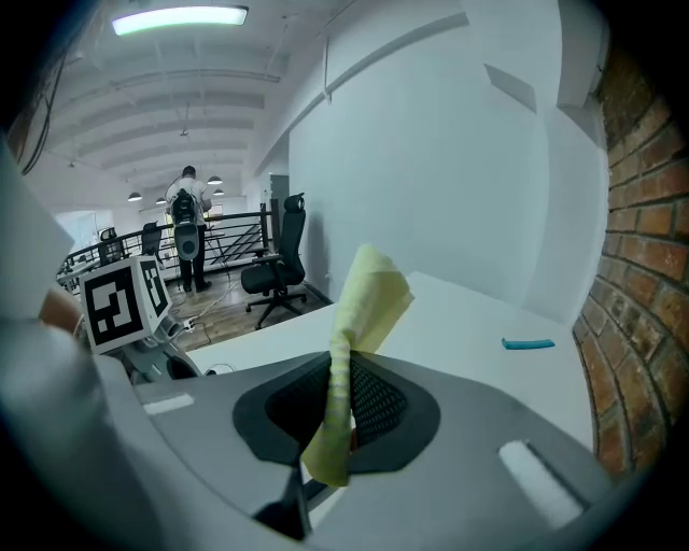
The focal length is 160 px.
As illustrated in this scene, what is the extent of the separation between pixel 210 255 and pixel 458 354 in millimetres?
3786

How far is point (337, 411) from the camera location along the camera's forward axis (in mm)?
83

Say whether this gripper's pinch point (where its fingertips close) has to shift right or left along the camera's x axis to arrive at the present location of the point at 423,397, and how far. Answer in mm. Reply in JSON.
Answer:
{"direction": "right", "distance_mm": 38}

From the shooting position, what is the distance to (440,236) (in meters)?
0.667

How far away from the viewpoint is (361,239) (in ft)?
3.703

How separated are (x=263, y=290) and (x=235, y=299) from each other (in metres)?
0.915

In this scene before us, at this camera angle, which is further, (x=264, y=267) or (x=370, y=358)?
(x=264, y=267)

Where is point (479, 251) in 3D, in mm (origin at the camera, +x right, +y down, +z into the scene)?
(547, -81, 532)

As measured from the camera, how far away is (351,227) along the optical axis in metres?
1.190

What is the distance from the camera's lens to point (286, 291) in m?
1.333

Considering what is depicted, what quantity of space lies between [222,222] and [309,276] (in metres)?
2.558

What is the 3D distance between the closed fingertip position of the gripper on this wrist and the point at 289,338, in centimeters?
22.3

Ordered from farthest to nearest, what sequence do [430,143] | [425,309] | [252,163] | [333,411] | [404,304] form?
[252,163] > [430,143] > [425,309] > [404,304] > [333,411]

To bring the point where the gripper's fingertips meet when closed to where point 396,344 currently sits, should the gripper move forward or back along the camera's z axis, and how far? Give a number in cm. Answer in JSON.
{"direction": "forward", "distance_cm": 17.1}

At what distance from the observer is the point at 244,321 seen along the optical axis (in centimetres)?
144.5

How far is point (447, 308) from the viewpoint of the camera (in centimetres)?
38.3

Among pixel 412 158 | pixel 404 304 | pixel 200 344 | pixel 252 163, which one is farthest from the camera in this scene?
pixel 252 163

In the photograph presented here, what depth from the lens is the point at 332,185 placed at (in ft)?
4.272

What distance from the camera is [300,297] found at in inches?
70.41

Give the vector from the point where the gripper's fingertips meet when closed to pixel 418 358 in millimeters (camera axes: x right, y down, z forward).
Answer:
(136, 97, 137)

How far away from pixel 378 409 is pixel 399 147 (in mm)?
1041

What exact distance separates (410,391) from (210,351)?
13.61 inches

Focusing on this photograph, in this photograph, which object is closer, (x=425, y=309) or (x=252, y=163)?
(x=425, y=309)

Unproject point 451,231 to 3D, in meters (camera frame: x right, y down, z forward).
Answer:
(0.477, -0.173, 0.622)

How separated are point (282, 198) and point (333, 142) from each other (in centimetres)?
247.6

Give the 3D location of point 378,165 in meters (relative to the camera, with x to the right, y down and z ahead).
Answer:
(0.219, -0.653, 0.879)

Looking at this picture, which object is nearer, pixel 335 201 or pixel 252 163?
pixel 335 201
